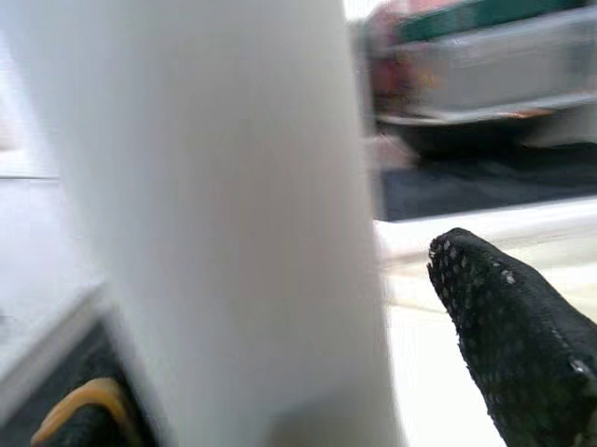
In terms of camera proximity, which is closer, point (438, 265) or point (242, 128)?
point (242, 128)

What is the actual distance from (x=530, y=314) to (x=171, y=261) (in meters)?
0.058

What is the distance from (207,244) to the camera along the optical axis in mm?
44

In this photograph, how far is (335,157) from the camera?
0.045 meters

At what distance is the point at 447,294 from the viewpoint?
0.288 ft

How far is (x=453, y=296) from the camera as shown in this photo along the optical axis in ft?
0.276

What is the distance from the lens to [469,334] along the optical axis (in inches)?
2.96

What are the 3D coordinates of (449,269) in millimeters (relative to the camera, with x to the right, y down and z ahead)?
(36, 12, 88)

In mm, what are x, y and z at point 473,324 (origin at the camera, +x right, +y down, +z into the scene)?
(35, 21, 74)

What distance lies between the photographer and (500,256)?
80 mm

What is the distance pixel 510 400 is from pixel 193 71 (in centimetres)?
7.0

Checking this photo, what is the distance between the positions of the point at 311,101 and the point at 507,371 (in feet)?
0.185

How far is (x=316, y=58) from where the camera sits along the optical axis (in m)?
0.042

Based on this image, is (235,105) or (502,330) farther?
(502,330)

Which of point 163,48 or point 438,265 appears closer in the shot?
point 163,48

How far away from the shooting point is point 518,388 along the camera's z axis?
0.062m

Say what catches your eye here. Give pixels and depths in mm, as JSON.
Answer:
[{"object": "blurred leg", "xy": [215, 213], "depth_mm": 43}]
